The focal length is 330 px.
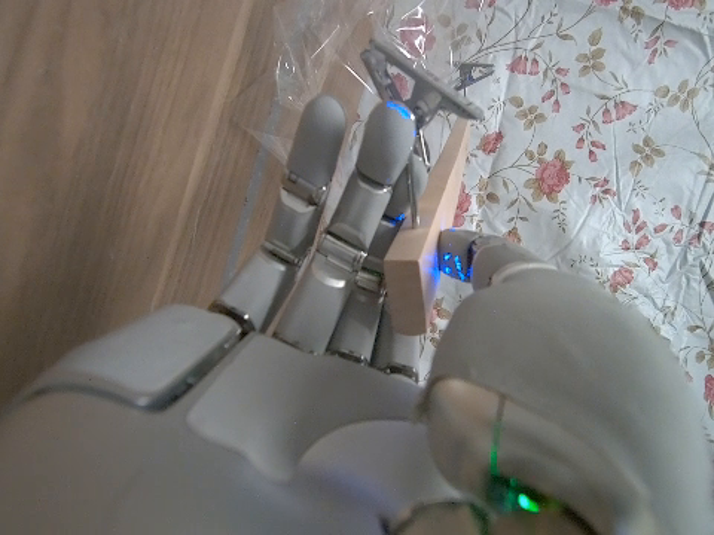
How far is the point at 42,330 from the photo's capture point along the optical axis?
18.2 cm

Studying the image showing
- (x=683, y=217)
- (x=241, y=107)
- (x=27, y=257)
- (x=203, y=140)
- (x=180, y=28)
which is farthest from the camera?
(x=683, y=217)

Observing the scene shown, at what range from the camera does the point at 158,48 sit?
0.198m

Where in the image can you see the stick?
(426, 223)

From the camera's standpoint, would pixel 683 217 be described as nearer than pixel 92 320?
No

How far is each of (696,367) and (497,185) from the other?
44.8 centimetres

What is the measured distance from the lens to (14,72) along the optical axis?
0.143 metres

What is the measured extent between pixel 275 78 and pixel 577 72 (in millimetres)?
542

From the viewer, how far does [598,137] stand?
55.9 cm

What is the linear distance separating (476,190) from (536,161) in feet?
0.364

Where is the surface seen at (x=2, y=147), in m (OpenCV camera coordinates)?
(-0.144, -0.045, 0.145)

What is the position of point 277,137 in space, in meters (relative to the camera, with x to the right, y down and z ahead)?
(-0.082, -0.125, 0.355)

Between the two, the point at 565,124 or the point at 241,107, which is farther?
the point at 565,124

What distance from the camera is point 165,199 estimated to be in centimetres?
23.6

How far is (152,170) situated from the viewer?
219mm

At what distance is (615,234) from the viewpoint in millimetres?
544

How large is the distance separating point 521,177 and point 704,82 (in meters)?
0.327

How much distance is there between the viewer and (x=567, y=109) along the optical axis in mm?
570
